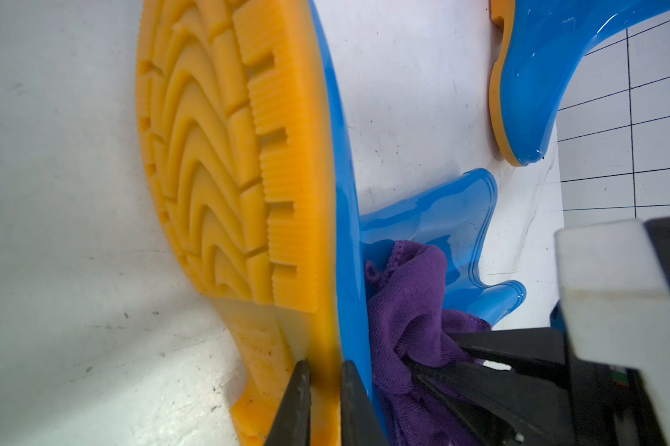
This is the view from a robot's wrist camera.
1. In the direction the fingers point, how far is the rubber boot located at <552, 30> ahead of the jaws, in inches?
10.7 inches
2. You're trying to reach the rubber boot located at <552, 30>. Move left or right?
right
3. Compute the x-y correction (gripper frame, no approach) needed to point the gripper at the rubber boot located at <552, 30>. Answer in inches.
10.1 inches right, 5.6 inches up
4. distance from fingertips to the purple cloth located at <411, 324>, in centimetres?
6.7 centimetres
